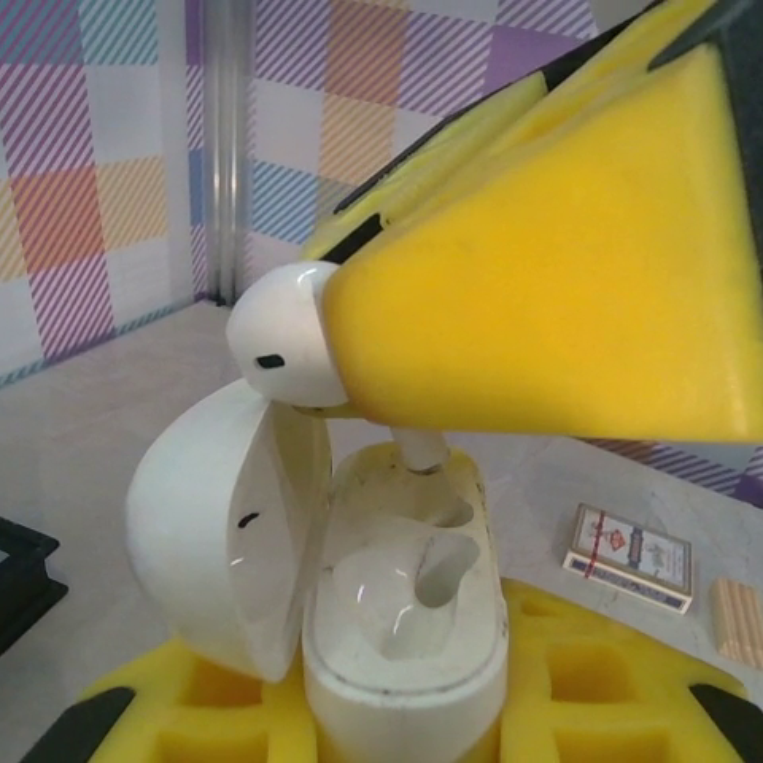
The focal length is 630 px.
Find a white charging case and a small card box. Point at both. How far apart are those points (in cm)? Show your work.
White charging case: pixel (407, 652), depth ≈ 5.6 cm
Small card box: pixel (628, 558), depth ≈ 44.9 cm
Gap in the image plane ≈ 19.1 cm
Depth gap = 44.9 − 5.6 = 39.3 cm
Straight-line distance = √(gap in the image plane² + depth gap²) = √(19.1² + 39.3²) = 43.7 cm
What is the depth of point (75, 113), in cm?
56.5
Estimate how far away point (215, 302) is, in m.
0.810
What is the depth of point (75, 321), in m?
0.636
